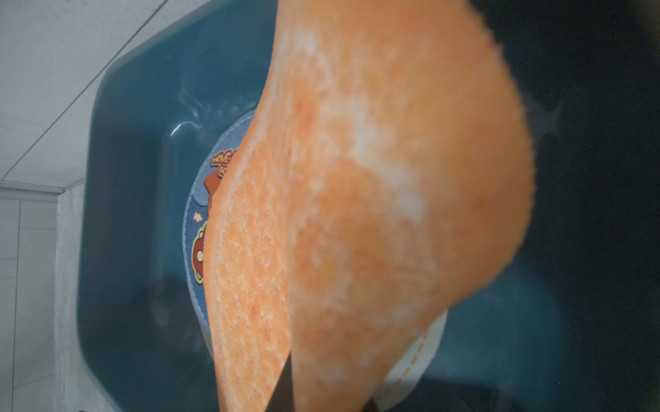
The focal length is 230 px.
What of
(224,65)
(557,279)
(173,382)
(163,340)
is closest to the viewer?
(557,279)

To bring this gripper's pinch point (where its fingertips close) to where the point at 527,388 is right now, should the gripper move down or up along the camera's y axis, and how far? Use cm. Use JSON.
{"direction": "down", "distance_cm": 2.6}

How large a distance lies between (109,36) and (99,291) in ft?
0.691

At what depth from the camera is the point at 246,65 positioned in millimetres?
179

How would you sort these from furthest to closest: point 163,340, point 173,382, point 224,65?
point 163,340 > point 173,382 > point 224,65

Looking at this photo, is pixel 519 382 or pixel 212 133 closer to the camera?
pixel 519 382

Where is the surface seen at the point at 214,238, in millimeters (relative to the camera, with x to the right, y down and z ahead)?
(-75, 15, 161)

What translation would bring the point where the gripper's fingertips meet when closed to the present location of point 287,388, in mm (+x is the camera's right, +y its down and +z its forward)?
(-11, -3, -27)

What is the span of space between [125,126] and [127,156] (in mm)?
27

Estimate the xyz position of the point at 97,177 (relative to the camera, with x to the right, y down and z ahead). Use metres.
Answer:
(-0.214, -0.033, 0.221)

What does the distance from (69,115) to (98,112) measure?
0.110 meters

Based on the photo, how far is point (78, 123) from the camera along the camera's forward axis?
284 millimetres

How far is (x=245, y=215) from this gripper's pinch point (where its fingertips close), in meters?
0.077

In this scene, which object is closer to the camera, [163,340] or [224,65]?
[224,65]

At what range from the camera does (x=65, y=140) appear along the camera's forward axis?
0.319m

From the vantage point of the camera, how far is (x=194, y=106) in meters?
0.228

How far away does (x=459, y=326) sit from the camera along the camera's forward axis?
122 millimetres

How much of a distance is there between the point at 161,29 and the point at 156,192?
15.1 centimetres

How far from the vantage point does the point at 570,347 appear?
4.05 inches

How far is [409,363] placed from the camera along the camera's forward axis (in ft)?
0.419

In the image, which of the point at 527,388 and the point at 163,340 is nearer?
the point at 527,388

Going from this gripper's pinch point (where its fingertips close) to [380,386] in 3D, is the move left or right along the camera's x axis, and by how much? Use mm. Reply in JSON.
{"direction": "right", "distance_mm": 17}

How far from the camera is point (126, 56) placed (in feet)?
0.613

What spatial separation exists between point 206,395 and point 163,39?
0.874ft

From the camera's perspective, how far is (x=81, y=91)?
0.232 meters

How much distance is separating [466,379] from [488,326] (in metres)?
0.029

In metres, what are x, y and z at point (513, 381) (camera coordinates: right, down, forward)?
(0.093, 0.075, 0.111)
